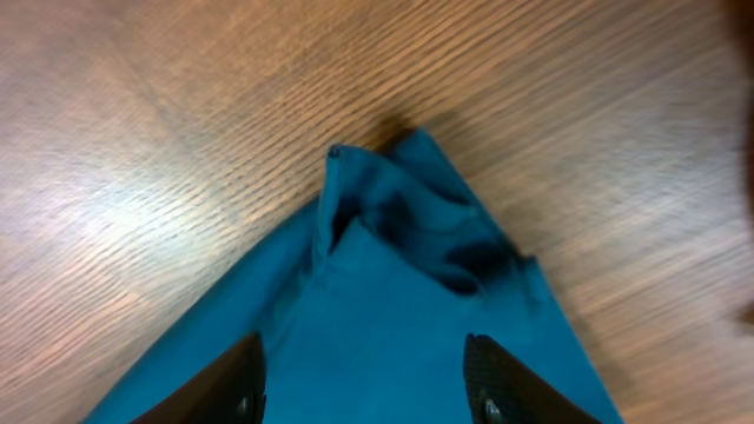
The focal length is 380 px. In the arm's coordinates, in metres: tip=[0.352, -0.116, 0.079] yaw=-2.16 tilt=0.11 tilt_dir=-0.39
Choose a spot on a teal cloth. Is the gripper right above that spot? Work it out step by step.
Teal cloth: at (389, 272)
Going straight down, the gripper lands at: (378, 236)
Gap right in the picture ≈ 0.005 m
Gap up in the picture ≈ -0.020 m
Picture right, in the arm's axes = (cos(yaw), sin(yaw)) = (cos(-2.16), sin(-2.16)) = (-0.556, -0.831)
Picture up, in the arm's axes = (-sin(yaw), cos(yaw)) = (0.831, -0.556)
Move = gap right × picture right + gap up × picture up = 0.005 × (-0.556, -0.831) + (-0.020) × (0.831, -0.556) = (-0.019, 0.007) m
Goal = tip + move = (0.352, -0.116) + (-0.019, 0.007) = (0.333, -0.109) m
Length of the move = √((-0.019)² + 0.007²) = 0.02025 m
Lined up (within 0.02 m)? 0.02025 ≥ 0.02, so no
